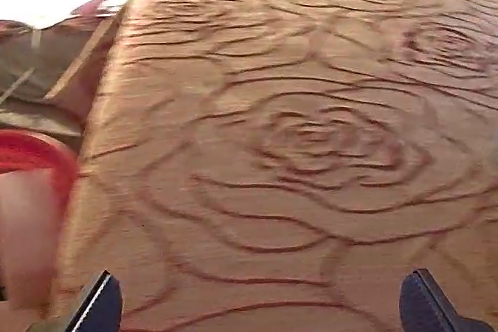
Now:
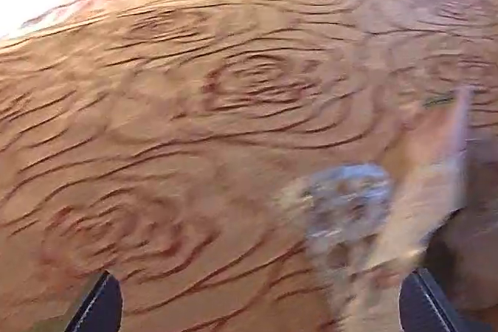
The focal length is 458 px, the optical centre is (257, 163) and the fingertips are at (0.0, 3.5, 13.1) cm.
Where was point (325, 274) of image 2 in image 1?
out of view
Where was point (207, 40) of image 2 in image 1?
[398, 6]
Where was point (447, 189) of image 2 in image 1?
out of view
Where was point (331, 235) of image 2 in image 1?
out of view
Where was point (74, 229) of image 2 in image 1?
[293, 131]
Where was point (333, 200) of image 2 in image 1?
out of view
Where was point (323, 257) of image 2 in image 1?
out of view
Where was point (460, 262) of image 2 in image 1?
out of view
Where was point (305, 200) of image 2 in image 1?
out of view
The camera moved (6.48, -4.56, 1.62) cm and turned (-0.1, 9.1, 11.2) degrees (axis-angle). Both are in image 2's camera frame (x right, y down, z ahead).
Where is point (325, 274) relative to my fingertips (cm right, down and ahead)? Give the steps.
Match in image 1: out of view, so can't triangulate
Depth by eye ~ 17.5 cm
Right of the camera ~ 2.7 cm
Down from the camera ~ 4.4 cm
Offset = (right, down, depth) - fingertips = (2.7, 4.4, 17.5) - (0.0, 3.5, 13.1) = (2.7, 0.9, 4.4) cm
Between the fingers? no
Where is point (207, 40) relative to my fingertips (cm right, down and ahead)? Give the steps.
Match in image 1: (398, 6)
Lens distortion: too large to triangulate
Depth by eye ~ 31.0 cm
Right of the camera ~ -3.5 cm
Down from the camera ~ -8.6 cm
Offset = (right, down, depth) - fingertips = (-3.5, -8.6, 31.0) - (0.0, 3.5, 13.1) = (-3.5, -12.1, 17.9) cm
Between the fingers? no
